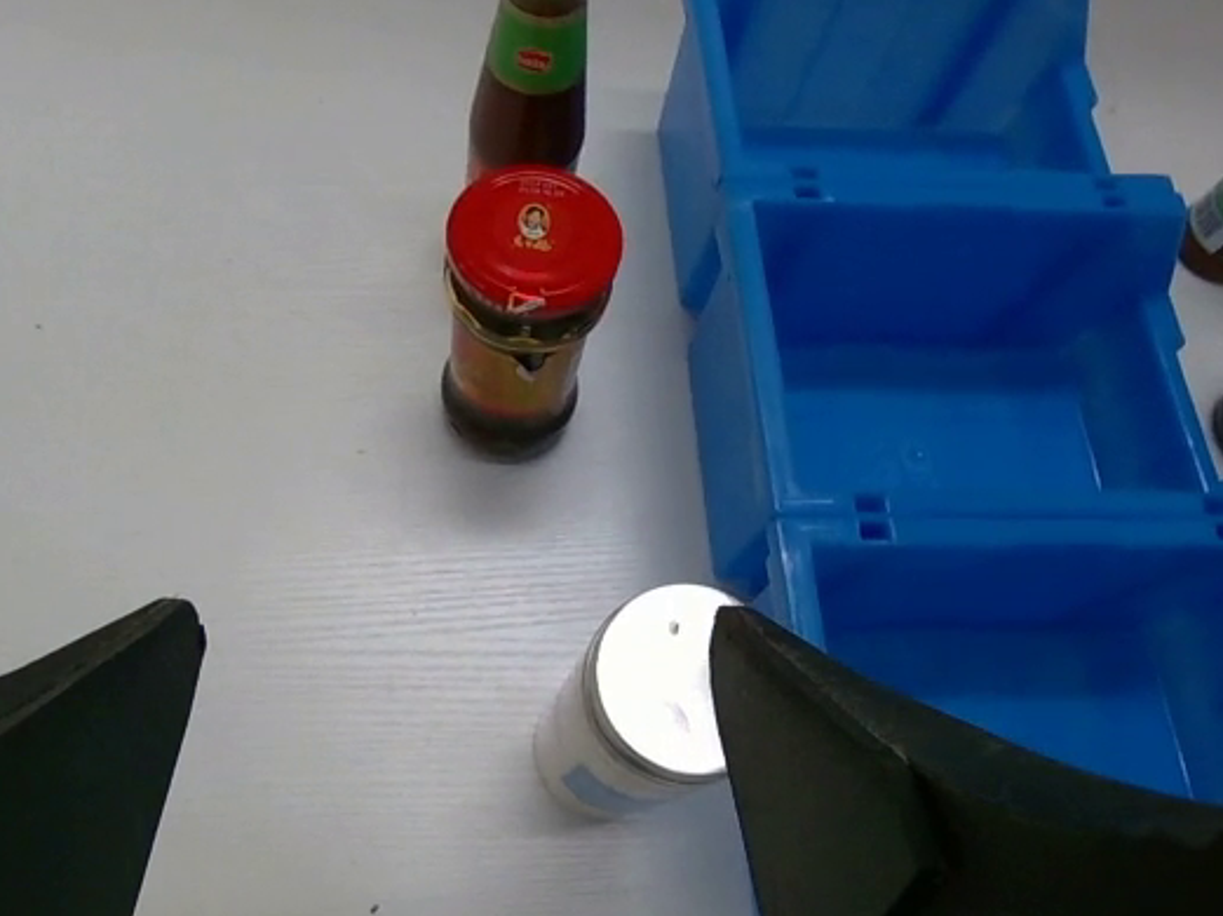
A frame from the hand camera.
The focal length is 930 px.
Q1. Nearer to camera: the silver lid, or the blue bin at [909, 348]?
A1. It looks like the silver lid is nearer.

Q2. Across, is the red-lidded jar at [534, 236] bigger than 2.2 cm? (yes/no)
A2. yes

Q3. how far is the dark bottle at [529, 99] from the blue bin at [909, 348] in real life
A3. That's roughly 24.8 cm.

